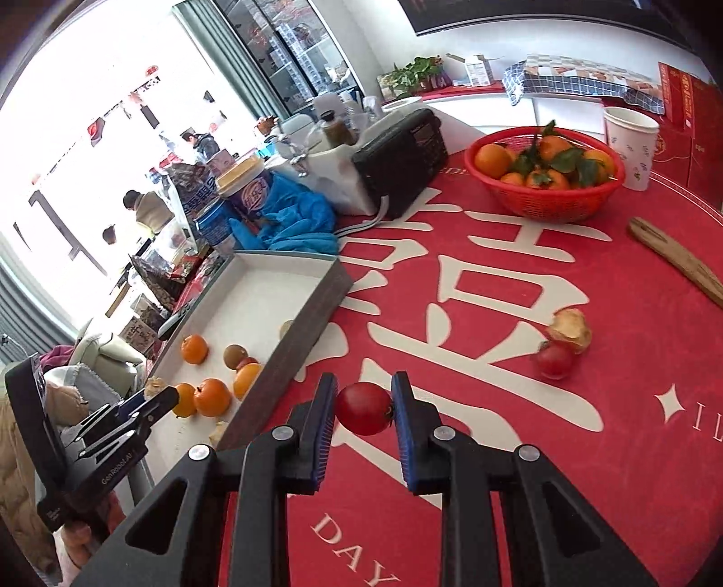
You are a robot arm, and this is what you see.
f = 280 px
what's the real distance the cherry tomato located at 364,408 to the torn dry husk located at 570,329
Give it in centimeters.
12.5 cm.
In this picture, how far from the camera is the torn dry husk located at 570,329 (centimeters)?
12.9 cm.
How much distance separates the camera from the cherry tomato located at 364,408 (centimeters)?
10.3 cm.
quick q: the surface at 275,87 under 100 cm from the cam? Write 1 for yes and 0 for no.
0
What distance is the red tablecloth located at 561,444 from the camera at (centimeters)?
11.3 cm.
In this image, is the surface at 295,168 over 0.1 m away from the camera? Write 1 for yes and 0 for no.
1
